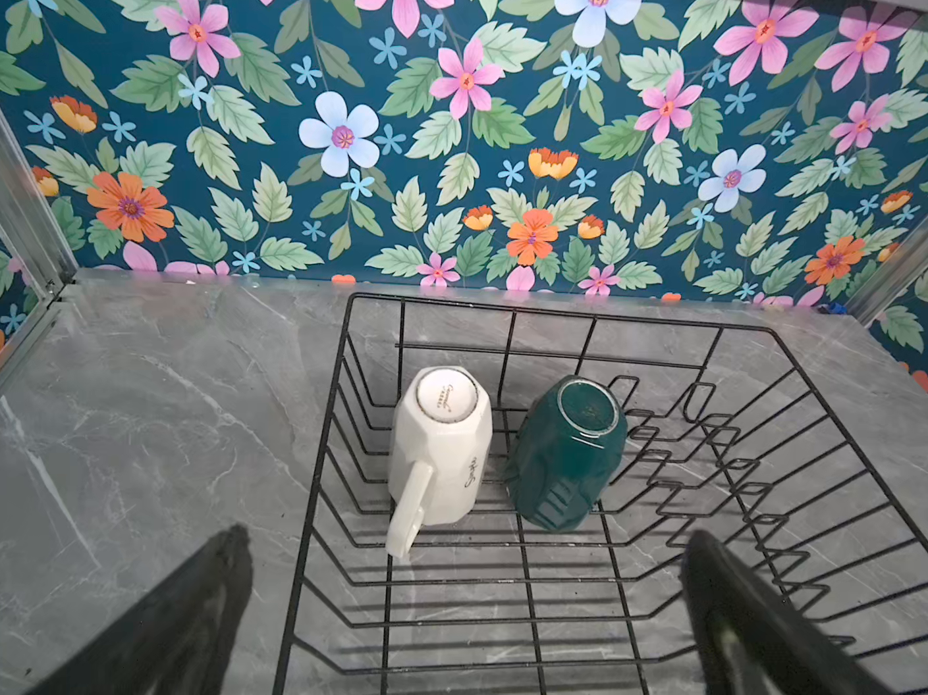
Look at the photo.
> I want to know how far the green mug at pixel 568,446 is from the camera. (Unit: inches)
Around 12.3 inches.
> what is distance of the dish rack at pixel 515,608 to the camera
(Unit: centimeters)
Around 35.1 centimeters.
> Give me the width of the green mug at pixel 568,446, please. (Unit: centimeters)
Around 7.4 centimeters.
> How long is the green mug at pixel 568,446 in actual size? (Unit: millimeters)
Around 127 millimeters.
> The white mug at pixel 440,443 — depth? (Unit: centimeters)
Around 30.3 centimeters.
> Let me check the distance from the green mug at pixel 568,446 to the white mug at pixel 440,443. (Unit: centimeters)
Around 9.1 centimeters.
